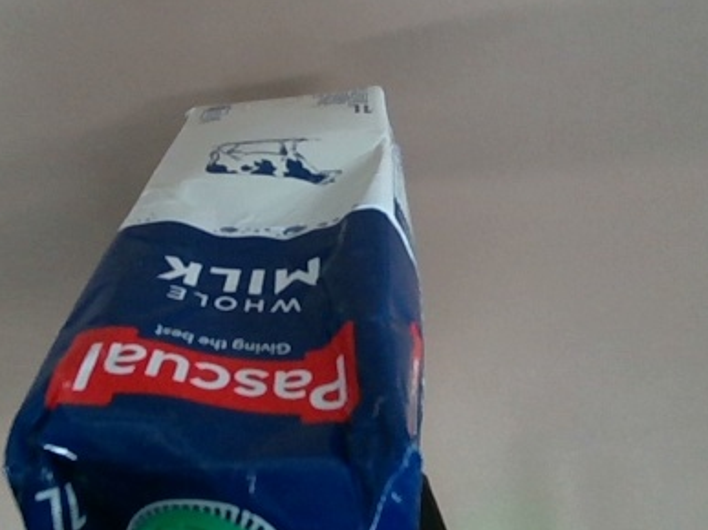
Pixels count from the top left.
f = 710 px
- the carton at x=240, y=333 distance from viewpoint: 4.9 in
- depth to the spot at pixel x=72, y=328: 4.9 in
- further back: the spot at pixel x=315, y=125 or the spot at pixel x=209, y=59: the spot at pixel x=209, y=59
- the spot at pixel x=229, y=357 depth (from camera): 4.7 in
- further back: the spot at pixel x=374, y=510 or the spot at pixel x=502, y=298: the spot at pixel x=502, y=298
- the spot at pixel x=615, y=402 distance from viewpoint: 18.3 in
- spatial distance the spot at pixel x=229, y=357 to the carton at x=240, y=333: 0.3 in
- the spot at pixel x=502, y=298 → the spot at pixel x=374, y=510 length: 12.9 in
